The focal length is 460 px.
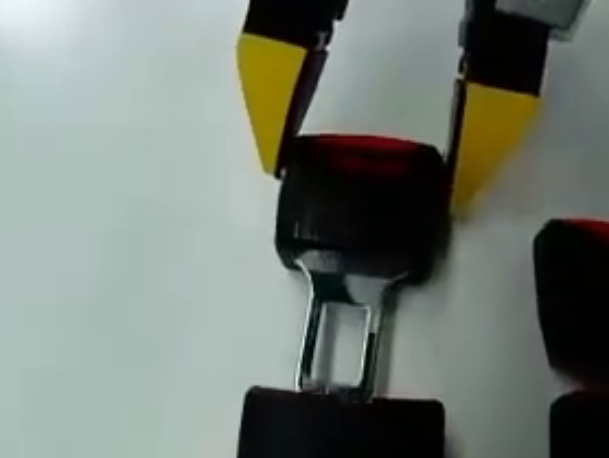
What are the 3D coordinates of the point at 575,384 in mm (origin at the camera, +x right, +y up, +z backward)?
(86, -44, -123)

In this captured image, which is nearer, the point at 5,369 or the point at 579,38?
the point at 5,369

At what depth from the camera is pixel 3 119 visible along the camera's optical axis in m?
0.24

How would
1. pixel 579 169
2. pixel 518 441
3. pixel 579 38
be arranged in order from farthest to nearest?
pixel 579 38, pixel 579 169, pixel 518 441

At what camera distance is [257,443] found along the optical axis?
99mm

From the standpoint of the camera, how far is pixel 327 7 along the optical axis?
4.97 inches

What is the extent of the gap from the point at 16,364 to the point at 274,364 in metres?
0.11

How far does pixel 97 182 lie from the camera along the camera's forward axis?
192mm

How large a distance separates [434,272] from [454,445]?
5.6cm

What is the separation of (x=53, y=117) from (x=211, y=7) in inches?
4.27

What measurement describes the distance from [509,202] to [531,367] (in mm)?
61

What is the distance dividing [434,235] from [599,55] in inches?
6.70

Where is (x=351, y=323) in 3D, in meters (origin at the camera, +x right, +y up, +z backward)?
(0.015, -0.029, -0.143)

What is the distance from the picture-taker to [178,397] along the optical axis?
0.14 meters

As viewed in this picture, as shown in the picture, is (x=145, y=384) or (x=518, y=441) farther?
(x=145, y=384)

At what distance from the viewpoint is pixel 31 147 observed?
21.8cm

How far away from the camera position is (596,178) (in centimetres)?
16.2

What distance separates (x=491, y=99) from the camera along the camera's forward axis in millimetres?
123

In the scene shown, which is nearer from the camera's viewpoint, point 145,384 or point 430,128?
point 145,384

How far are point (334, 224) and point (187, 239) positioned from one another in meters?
0.06

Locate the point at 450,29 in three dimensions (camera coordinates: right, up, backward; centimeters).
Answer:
(7.1, 10.8, -21.8)

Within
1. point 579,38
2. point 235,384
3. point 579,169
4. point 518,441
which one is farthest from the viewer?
point 579,38

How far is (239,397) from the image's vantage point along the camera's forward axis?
5.32 inches
